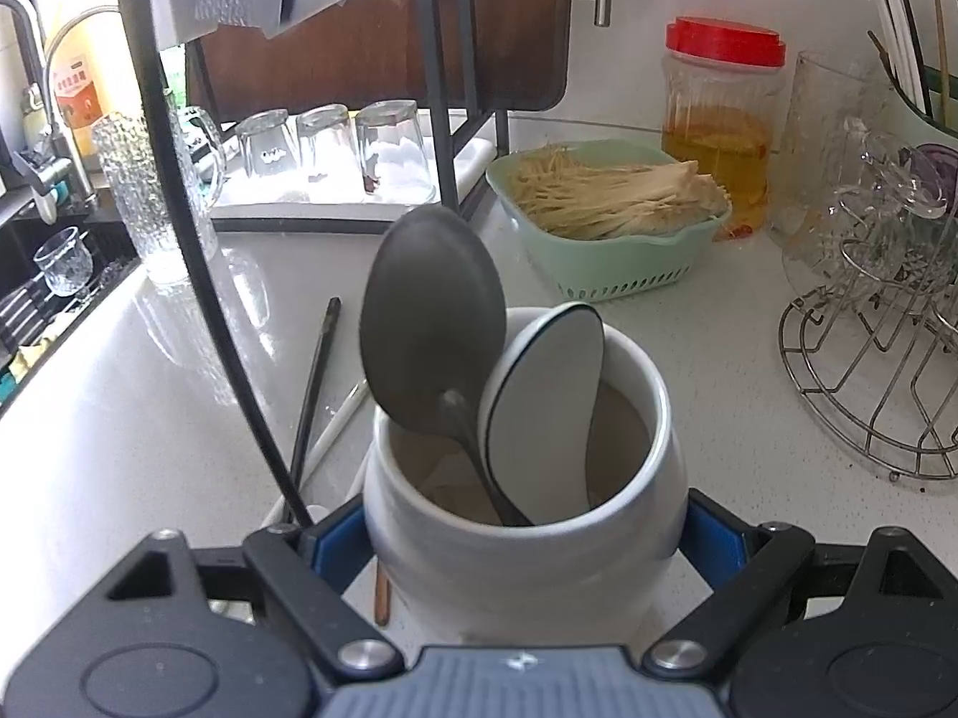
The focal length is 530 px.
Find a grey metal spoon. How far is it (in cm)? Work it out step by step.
Position in the image: (434, 294)
Edges: (367, 378), (495, 363)
Size in pixels = √((495 − 367)² + (378 − 363)²) = 129 px
Real size ≈ 2.4 cm
Distance from the camera = focal length × real size / size in pixels = 530 × 2.4 / 129 = 9.9 cm
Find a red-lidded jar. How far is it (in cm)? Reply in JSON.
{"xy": [721, 67], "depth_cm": 30.4}
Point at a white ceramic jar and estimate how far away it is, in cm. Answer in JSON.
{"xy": [573, 582], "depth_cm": 9.4}
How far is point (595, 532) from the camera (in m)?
0.09
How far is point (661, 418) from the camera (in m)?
0.11
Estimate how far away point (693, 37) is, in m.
0.30
